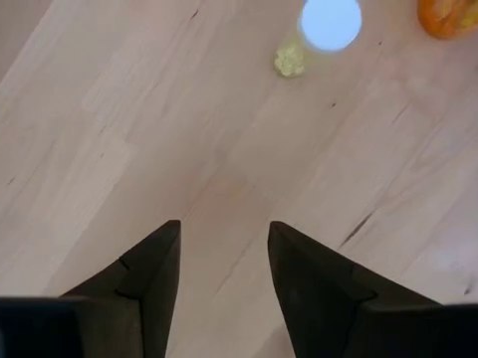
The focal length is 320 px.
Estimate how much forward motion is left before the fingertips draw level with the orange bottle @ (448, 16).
11.5 centimeters
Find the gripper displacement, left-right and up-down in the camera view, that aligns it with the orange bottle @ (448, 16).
right: 13.9 centimeters; up: 8.3 centimeters
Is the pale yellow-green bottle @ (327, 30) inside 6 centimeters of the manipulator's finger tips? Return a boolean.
false
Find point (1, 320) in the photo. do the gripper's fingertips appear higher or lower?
higher
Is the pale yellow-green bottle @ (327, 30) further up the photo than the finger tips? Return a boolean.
true
